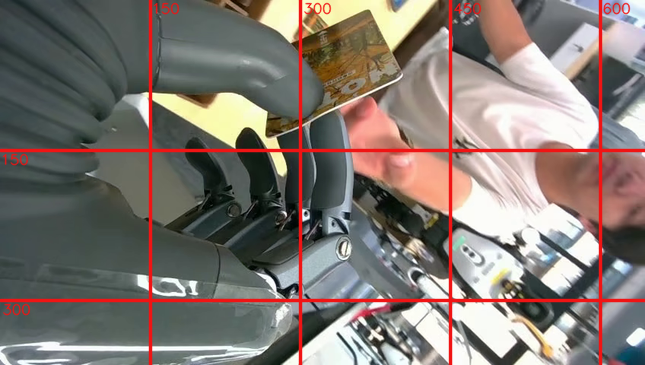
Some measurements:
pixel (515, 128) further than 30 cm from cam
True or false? True.
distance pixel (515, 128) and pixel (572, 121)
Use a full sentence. Measured point to point, pixel (515, 128) and pixel (572, 121) are 11.0 cm apart.
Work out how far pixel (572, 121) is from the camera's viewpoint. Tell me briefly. The depth at pixel (572, 121) is 64.2 cm.
